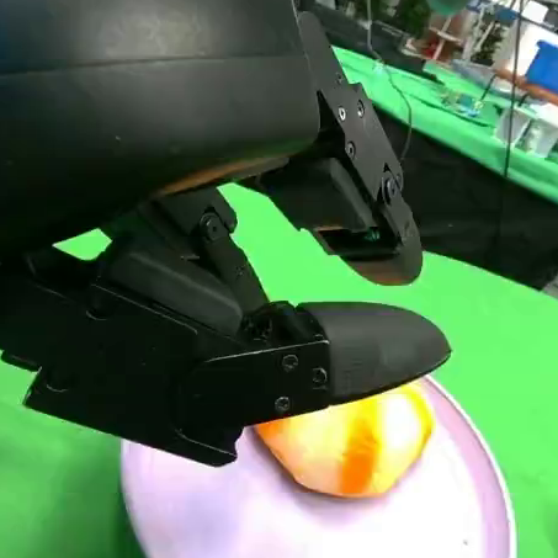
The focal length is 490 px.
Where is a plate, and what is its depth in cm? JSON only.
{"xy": [458, 522], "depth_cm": 25.2}
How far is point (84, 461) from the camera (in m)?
0.218
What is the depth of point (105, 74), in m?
0.057
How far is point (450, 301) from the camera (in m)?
0.473
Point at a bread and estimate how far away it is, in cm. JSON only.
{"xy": [347, 442], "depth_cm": 22.7}
